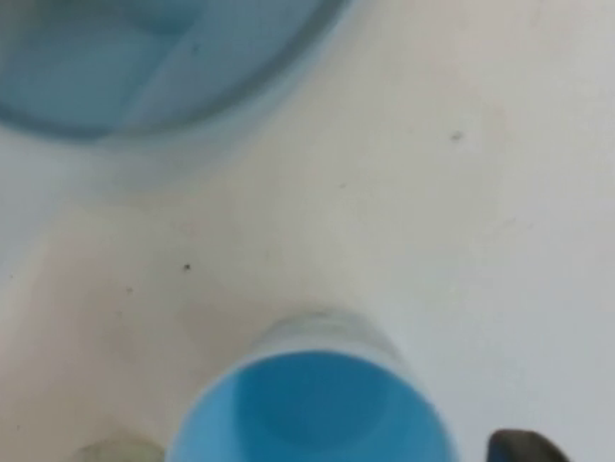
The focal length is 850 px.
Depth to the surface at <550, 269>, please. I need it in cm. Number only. 28.7
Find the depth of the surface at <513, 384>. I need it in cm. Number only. 29.4
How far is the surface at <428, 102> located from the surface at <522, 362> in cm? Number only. 9.2
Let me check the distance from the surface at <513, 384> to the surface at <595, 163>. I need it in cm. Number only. 7.7
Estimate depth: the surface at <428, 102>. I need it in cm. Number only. 27.8
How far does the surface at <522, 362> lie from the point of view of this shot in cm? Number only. 29.2
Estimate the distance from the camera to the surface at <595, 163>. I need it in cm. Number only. 28.1
